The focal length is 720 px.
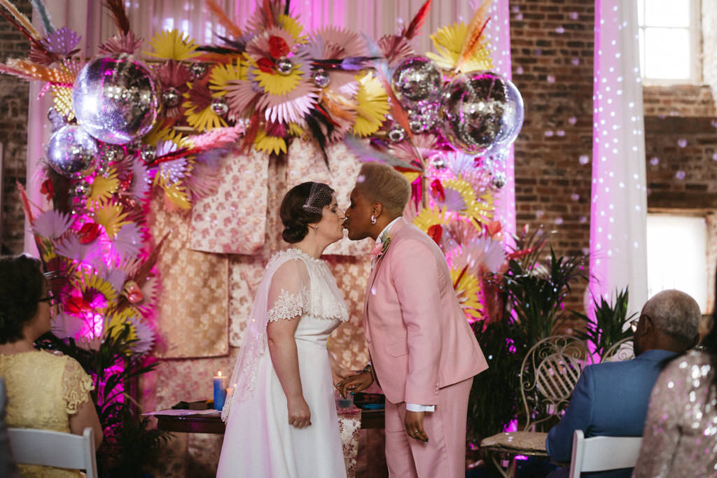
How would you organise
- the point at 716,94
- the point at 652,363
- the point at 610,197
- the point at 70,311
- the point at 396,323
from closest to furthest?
the point at 652,363 < the point at 396,323 < the point at 70,311 < the point at 610,197 < the point at 716,94

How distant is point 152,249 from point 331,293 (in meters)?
1.92

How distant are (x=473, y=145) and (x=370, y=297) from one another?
65.6 inches

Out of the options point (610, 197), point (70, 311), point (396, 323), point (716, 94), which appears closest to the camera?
point (396, 323)

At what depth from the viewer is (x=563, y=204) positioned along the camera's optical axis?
6105mm

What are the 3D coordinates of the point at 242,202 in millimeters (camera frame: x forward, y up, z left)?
(4086, 208, 662)

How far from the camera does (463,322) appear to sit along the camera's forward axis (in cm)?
263

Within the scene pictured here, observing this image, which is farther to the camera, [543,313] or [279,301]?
[543,313]

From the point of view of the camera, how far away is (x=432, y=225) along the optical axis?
4.07 meters

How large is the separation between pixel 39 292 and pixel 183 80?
227 cm

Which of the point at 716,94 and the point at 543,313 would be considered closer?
the point at 543,313

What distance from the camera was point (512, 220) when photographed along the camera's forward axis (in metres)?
4.86

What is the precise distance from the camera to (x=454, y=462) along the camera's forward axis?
8.18ft

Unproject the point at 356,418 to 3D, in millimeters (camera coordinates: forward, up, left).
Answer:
(3129, -787, 8)

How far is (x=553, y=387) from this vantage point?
4355mm

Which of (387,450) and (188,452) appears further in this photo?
(188,452)

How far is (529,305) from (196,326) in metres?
2.00

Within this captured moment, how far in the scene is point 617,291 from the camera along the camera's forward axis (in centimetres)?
527

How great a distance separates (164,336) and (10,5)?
6.42 ft

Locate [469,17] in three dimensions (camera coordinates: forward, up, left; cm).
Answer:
(514, 159, -80)

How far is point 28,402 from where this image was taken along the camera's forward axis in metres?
2.01

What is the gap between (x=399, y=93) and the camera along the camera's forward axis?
405 cm

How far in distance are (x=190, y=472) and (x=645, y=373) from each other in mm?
2970
